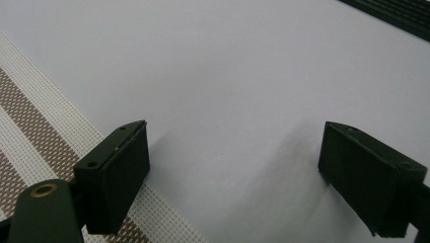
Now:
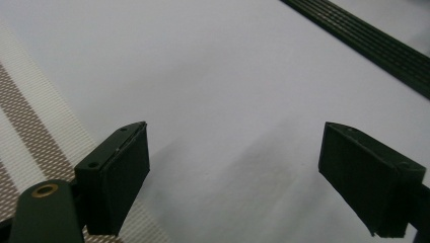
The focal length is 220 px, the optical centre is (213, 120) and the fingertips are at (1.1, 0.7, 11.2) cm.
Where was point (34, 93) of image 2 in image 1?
[36, 92]
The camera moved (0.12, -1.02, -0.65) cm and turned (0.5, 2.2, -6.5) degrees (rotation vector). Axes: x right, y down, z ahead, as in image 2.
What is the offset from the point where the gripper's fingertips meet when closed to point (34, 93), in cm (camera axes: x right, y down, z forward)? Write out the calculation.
Match in image 1: (36, 92)
Lens distortion: small
Corrected for the turn = (36, 92) rotated by (-0.5, -2.2, 6.5) degrees = (26, 72)
Parallax in y = 72 - 93 = -21 px
Pixels from centre = 72 - 120 = -48 px
Depth = (focal length · move down - pixels from centre · move ahead) / parallax = (220 · (-1.02) - (-48) · (-0.65)) / (-21) = (-224.4 - 31.2) / (-21) = -255.6 / (-21) = 12.2 cm
Right of the camera ≈ -10.1 cm
Down from the camera ≈ -1.5 cm
From the fingertips = (right, down, depth) - fingertips = (-10.1, -1.5, 12.2) - (1.1, 0.7, 11.2) = (-11.2, -2.2, 1.0) cm
Between the fingers? no
